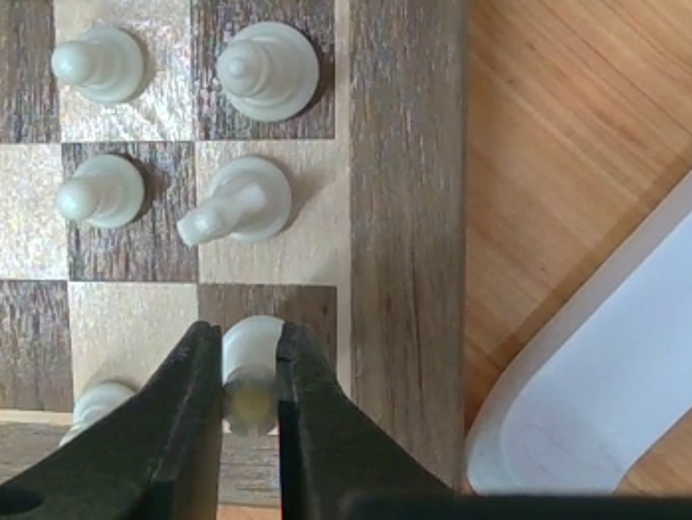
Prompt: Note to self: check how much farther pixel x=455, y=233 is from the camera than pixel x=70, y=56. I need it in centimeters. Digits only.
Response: 2.3

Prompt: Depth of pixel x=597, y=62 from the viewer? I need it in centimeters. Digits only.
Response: 19.1

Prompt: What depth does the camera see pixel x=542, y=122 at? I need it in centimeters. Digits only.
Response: 19.5

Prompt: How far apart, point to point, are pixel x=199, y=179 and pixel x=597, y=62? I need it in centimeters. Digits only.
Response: 9.1

